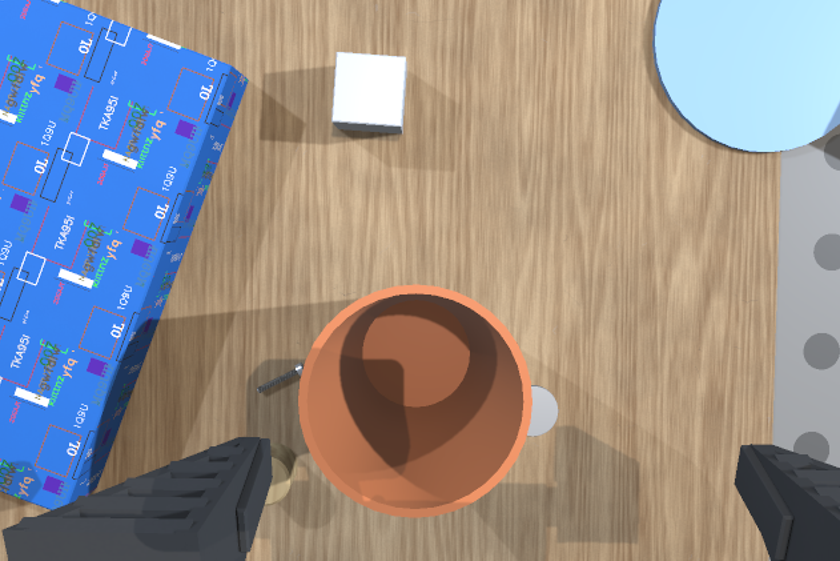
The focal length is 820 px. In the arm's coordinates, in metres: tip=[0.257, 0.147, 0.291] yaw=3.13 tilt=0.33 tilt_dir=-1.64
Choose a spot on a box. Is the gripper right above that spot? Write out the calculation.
Box: pixel (20, 217)
Spot straight below the gripper: (457, 331)
Gap right in the picture: about -0.183 m
Gap up in the picture: about 0.050 m
Picture right, in the arm's axes = (cos(yaw), sin(yaw)) = (cos(3.13), sin(3.13)) = (-1.000, 0.012)
Picture up, in the arm's axes = (-sin(yaw), cos(yaw)) = (-0.012, -1.000)
Move = gap right * picture right + gap up * picture up = -0.183 * (-1.000, 0.012) + 0.050 * (-0.012, -1.000) = (0.182, -0.052) m
New position = tip + move = (0.257, 0.147) + (0.182, -0.052) = (0.439, 0.095) m
Length of the move = sqrt(0.182^2 + (-0.052)^2) = 0.189 m
Lined up (within 0.02 m)? 0.189 >= 0.02, so no
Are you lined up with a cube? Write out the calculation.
Cube: pixel (369, 92)
Spot straight below the gripper: (457, 331)
Gap right in the picture: about -0.039 m
Gap up in the picture: about 0.105 m
Picture right, in the arm's axes = (cos(yaw), sin(yaw)) = (cos(3.13), sin(3.13)) = (-1.000, 0.012)
Picture up, in the arm's axes = (-sin(yaw), cos(yaw)) = (-0.012, -1.000)
Move = gap right * picture right + gap up * picture up = -0.039 * (-1.000, 0.012) + 0.105 * (-0.012, -1.000) = (0.038, -0.105) m
New position = tip + move = (0.257, 0.147) + (0.038, -0.105) = (0.295, 0.042) m
Length of the move = sqrt(0.038^2 + (-0.105)^2) = 0.112 m
Lined up (within 0.02 m)? 0.112 >= 0.02, so no
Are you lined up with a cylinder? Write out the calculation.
Cylinder: pixel (282, 472)
Spot straight below the gripper: (457, 331)
Gap right in the picture: about -0.076 m
Gap up in the picture: about -0.059 m
Picture right, in the arm's axes = (cos(yaw), sin(yaw)) = (cos(3.13), sin(3.13)) = (-1.000, 0.012)
Picture up, in the arm's axes = (-sin(yaw), cos(yaw)) = (-0.012, -1.000)
Move = gap right * picture right + gap up * picture up = -0.076 * (-1.000, 0.012) + (-0.059) * (-0.012, -1.000) = (0.077, 0.058) m
New position = tip + move = (0.257, 0.147) + (0.077, 0.058) = (0.334, 0.205) m
Length of the move = sqrt(0.077^2 + 0.058^2) = 0.096 m
Lined up (within 0.02 m)? 0.096 >= 0.02, so no
